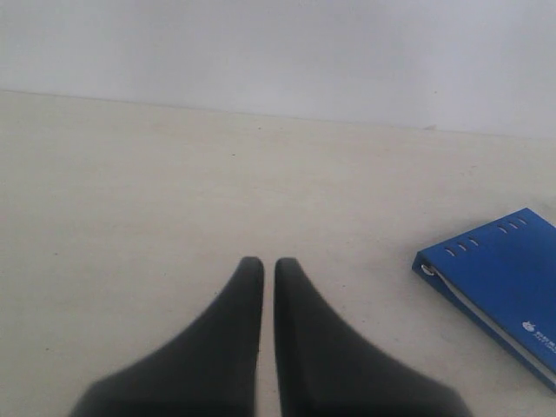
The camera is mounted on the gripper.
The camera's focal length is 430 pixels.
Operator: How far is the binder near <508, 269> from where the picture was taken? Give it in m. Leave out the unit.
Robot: 0.411
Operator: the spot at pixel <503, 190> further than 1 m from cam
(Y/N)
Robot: N.
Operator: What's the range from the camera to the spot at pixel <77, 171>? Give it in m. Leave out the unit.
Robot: 0.480
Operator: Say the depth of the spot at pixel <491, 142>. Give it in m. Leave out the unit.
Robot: 0.700
